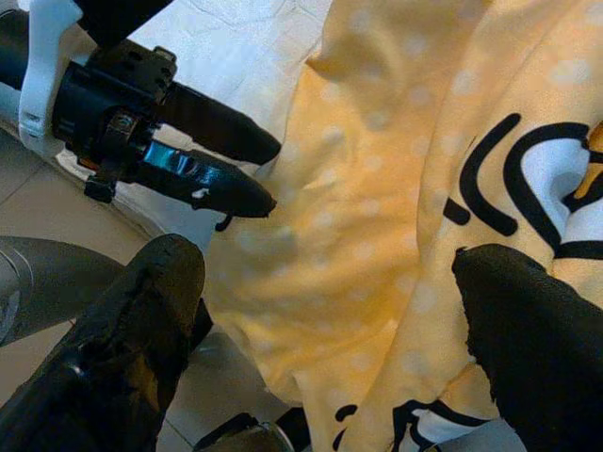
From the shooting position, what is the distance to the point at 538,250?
0.371ft

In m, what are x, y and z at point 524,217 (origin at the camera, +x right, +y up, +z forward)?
(0.068, 0.002, 0.116)

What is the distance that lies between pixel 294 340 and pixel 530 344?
0.193 meters

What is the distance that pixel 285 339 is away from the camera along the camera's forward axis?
259 mm

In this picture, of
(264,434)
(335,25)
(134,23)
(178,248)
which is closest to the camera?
(178,248)

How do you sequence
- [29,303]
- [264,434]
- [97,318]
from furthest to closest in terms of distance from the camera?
1. [264,434]
2. [29,303]
3. [97,318]

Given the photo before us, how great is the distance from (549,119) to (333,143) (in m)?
0.111

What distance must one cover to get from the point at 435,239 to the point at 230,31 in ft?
0.731

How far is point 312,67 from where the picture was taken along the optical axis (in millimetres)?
216

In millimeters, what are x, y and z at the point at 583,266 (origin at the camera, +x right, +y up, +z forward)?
(82, -13, 110)

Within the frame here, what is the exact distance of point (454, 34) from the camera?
0.561 ft

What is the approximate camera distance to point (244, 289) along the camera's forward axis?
0.263 m

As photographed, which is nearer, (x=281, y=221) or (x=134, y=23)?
(x=134, y=23)

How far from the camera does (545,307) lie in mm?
69

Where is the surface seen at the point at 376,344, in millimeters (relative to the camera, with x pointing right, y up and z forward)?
(40, -64, 202)

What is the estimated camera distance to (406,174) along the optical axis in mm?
197

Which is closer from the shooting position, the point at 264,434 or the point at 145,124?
the point at 145,124

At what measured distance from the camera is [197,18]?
0.286 m

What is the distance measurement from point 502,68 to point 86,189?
17.6 cm

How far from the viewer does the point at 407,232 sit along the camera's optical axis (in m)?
0.192

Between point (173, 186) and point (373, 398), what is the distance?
127mm

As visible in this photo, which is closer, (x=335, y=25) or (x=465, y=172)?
(x=465, y=172)

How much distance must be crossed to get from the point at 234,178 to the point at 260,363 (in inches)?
6.87
